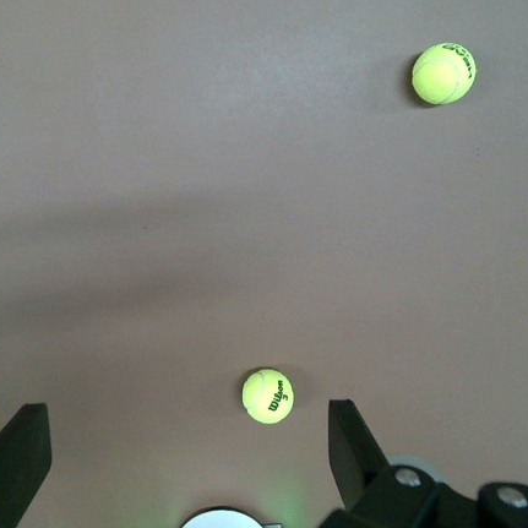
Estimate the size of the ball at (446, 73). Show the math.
True size: about 6.6 cm
Opposite edges: (412, 73), (475, 73)
Apparent size = 475 - 412 = 63 px
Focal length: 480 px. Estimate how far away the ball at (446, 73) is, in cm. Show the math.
Depth = focal length * true size / apparent size = 480 * 6.6 / 63 = 50.3 cm
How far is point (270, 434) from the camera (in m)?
0.679
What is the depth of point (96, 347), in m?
0.647
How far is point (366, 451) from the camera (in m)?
0.118
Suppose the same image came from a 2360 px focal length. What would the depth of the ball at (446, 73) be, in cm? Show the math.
Depth = focal length * true size / apparent size = 2360 * 6.6 / 63 = 247.2 cm
